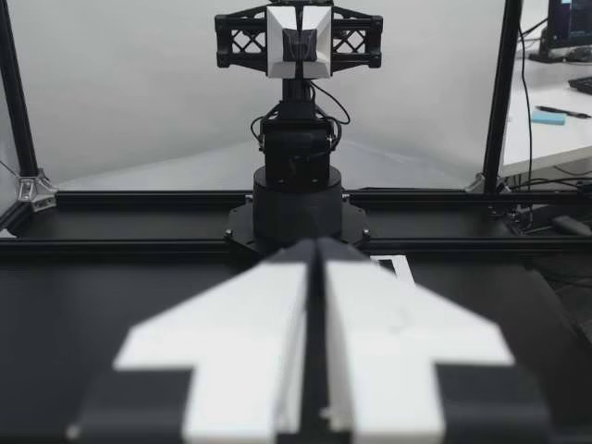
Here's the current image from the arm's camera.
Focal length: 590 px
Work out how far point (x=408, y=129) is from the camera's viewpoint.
~35.2 inches
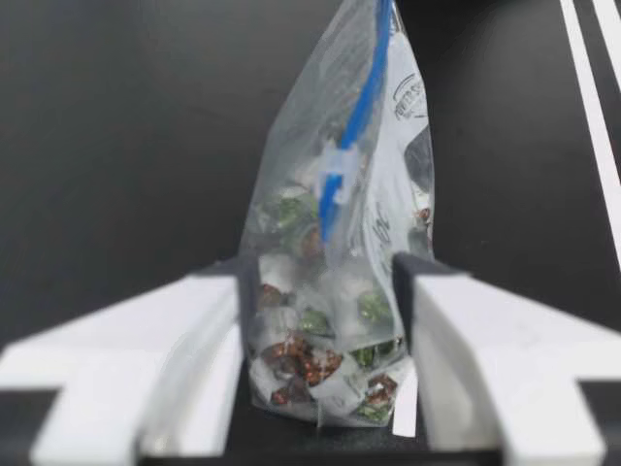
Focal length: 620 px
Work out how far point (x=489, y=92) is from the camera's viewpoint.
~14.4 inches
